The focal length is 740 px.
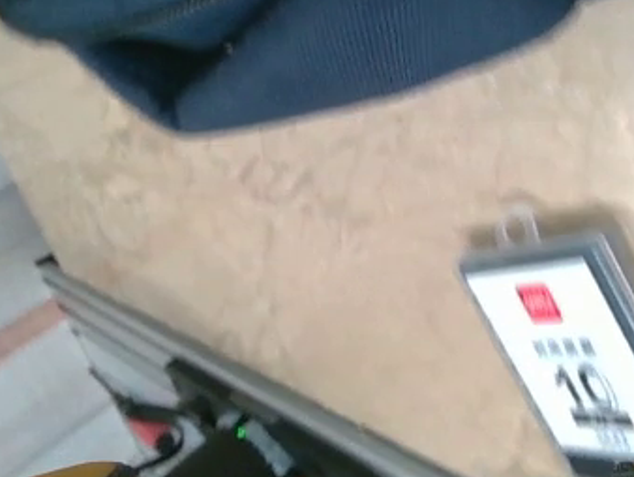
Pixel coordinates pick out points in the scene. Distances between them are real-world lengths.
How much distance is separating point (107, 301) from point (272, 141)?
1.084ft

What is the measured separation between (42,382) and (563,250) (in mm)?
605

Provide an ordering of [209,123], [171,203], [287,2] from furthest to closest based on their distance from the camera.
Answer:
1. [171,203]
2. [209,123]
3. [287,2]

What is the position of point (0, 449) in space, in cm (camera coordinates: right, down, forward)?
(-28.1, 18.8, 67.8)

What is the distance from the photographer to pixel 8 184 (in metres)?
0.64

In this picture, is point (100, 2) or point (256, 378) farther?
point (256, 378)

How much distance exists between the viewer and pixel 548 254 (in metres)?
0.19

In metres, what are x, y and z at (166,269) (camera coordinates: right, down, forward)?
(-0.088, 0.018, 0.439)

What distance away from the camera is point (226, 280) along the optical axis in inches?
15.13

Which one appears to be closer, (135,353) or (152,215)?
(152,215)

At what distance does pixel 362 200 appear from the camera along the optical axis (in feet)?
0.84

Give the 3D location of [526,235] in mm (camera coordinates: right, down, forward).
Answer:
(60, -1, 207)

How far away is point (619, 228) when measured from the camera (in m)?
0.18

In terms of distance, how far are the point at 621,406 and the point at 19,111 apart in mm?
409

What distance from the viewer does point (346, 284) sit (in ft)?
0.97

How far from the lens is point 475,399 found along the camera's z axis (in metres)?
0.27

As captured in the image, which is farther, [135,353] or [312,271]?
[135,353]

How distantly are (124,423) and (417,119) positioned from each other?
2.027ft

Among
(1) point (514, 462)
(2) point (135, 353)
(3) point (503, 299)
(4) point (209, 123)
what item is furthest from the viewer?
(2) point (135, 353)

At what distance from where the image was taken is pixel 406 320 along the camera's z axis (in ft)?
0.92

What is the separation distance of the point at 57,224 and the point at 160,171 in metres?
0.22

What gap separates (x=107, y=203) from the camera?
1.476 ft

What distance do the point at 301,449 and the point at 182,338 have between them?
121 mm
